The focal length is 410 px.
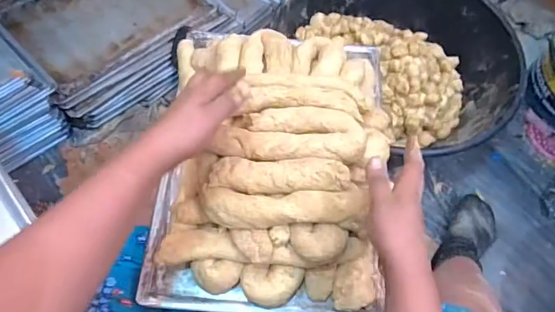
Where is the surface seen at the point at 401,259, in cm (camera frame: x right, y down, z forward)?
(11.6, 9.7, 38.6)

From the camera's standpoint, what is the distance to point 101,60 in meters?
0.926

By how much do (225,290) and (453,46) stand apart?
916 mm

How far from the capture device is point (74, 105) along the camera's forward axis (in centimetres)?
89.3

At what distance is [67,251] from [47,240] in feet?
0.054

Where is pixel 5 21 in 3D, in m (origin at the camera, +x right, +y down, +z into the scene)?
(-0.635, -0.315, 0.955)

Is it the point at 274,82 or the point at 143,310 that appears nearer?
the point at 143,310

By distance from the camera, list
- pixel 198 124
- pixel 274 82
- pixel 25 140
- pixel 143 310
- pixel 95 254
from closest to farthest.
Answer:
pixel 95 254
pixel 198 124
pixel 143 310
pixel 274 82
pixel 25 140

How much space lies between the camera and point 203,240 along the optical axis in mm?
499

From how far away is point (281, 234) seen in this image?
1.607 feet

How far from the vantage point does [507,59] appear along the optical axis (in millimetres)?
946

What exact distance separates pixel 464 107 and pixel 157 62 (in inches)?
29.43

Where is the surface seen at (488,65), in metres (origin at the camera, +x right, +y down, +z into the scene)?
(0.507, -0.217, 1.002)

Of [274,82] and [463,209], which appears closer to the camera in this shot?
[274,82]

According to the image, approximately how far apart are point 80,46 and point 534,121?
1.083 metres

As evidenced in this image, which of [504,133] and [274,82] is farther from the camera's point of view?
[504,133]

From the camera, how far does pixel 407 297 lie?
37.3cm

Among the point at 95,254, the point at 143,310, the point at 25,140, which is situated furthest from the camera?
the point at 25,140

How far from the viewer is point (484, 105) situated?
0.956m

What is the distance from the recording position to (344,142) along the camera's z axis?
20.26 inches

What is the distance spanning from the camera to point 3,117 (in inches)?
30.76

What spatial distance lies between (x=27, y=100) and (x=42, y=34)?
0.206 meters

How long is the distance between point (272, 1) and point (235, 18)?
0.441 feet
